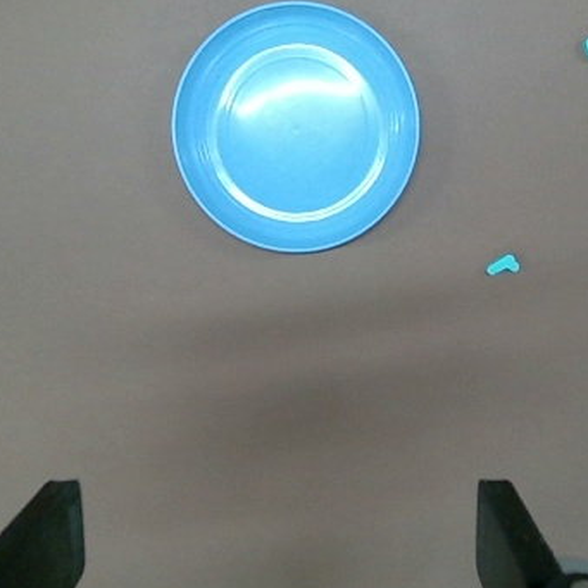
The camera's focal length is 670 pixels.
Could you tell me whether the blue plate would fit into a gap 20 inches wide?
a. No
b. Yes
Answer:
b
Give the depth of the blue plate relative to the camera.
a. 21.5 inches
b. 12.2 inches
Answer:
a
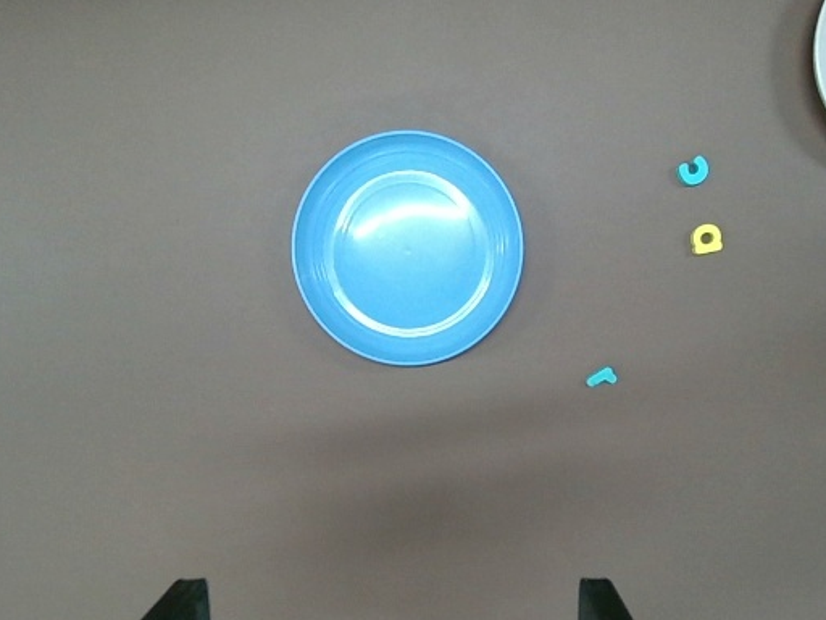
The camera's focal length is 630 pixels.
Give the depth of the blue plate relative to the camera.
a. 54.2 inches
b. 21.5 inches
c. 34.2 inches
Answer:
b
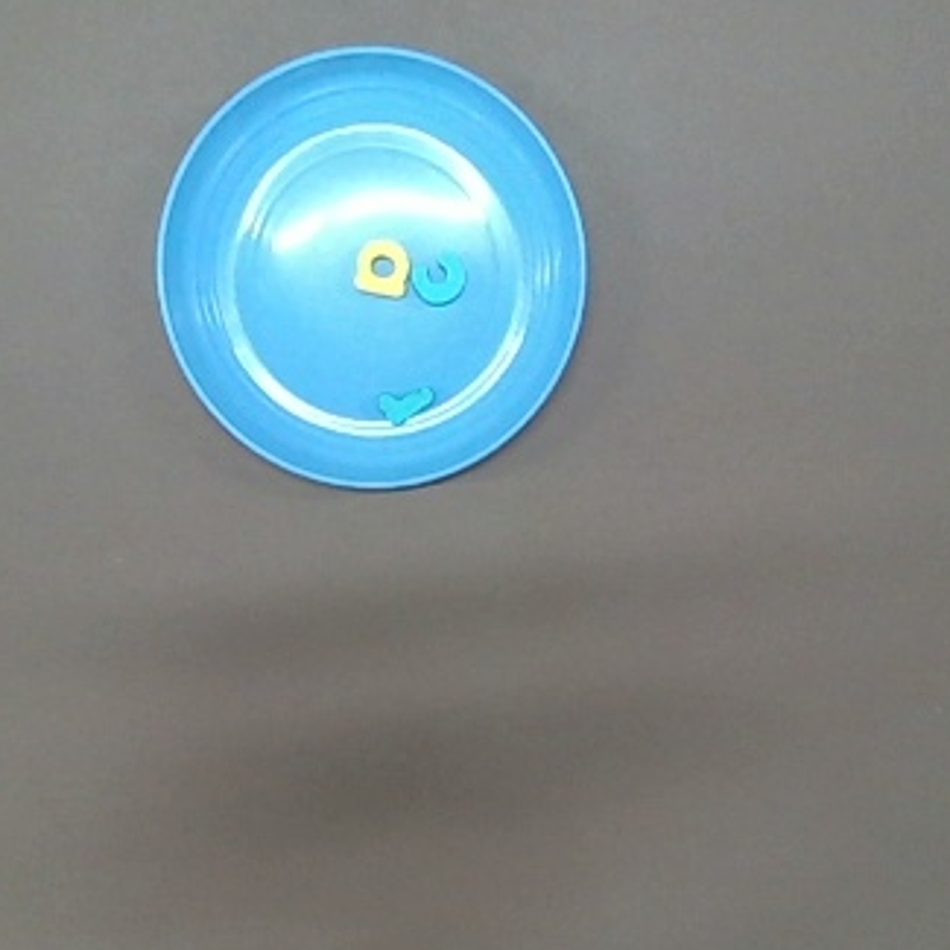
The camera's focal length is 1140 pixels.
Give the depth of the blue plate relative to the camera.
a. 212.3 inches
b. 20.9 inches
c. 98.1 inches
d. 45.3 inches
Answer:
b
